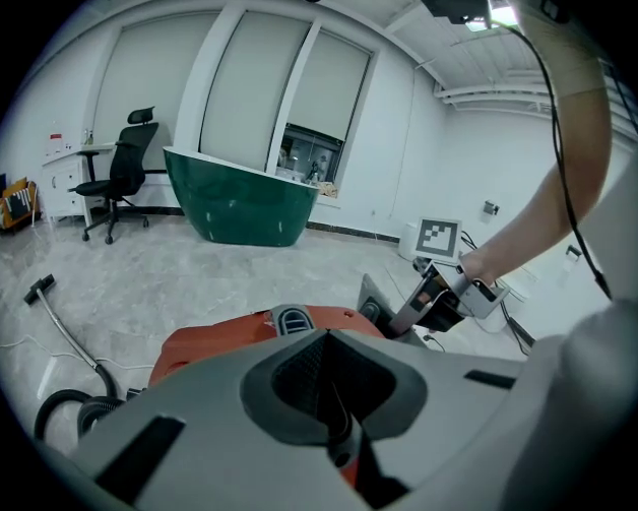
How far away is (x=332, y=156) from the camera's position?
1757 millimetres

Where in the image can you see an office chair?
(123, 181)

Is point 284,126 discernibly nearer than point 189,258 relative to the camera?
No

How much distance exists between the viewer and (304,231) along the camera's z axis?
175.7 cm

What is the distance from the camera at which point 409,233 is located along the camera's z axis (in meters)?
1.689

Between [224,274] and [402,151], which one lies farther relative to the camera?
[402,151]

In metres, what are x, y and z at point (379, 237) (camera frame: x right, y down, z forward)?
(0.925, -0.282, 2.247)

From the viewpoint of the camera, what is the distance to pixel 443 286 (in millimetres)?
172

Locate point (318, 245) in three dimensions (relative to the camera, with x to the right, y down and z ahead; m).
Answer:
(-0.005, -0.100, 1.495)

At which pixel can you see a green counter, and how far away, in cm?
(241, 201), 91.6 cm

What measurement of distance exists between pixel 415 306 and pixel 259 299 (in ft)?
2.300

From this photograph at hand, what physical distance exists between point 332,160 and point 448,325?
2085mm

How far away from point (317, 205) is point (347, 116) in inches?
47.38

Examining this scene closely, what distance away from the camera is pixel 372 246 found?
1910mm

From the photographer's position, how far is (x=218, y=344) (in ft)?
0.424

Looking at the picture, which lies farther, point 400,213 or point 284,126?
point 400,213

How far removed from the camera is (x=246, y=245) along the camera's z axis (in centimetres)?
113.9

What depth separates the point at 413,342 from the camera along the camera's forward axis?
0.188 m

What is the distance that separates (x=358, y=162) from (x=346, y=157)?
143 mm
